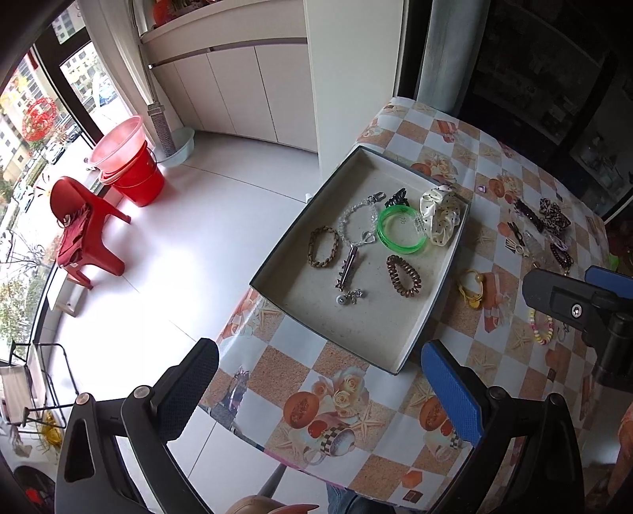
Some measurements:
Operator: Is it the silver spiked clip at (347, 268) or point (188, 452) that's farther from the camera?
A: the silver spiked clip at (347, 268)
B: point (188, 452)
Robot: B
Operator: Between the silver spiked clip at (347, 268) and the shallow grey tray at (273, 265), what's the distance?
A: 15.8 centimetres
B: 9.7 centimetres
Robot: B
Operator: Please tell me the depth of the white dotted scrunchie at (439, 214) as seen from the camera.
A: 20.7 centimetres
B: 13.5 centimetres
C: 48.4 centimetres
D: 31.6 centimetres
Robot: D
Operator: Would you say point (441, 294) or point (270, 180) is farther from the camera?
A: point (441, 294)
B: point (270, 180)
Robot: B
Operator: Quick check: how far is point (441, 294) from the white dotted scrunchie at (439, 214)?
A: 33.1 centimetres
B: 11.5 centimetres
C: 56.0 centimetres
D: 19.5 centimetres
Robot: B
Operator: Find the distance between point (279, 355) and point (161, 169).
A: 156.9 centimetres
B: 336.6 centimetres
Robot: A
